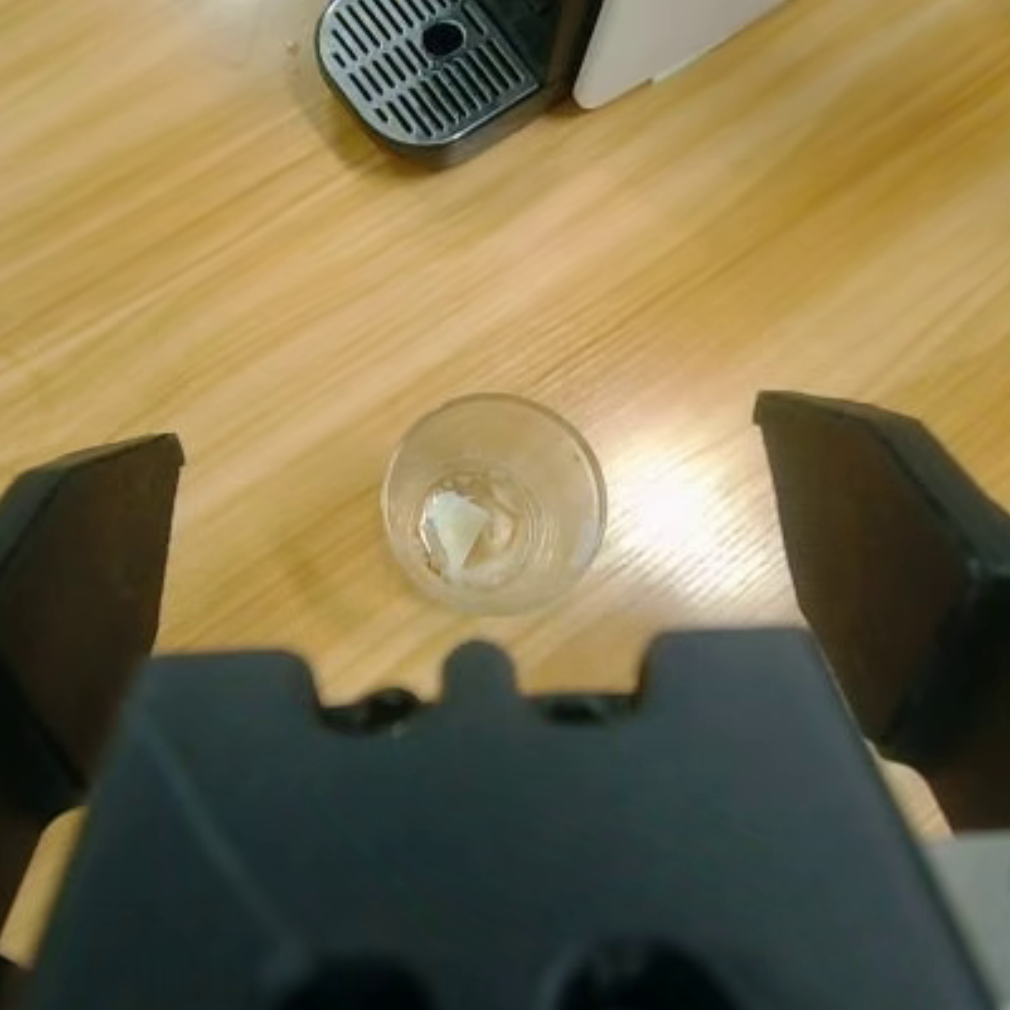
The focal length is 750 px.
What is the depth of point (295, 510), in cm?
31.2
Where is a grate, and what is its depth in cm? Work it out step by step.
Location: (421, 64)
Opposite edges: (353, 106), (480, 10)
Apparent span = √((480 − 353)² + (106 − 10)²) = 159 px
Actual span ≈ 7.2 cm
Depth = focal length × actual span / apparent span = 750 × 7.2 / 159 = 34.0 cm
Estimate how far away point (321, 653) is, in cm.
30.4
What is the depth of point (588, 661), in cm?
31.4
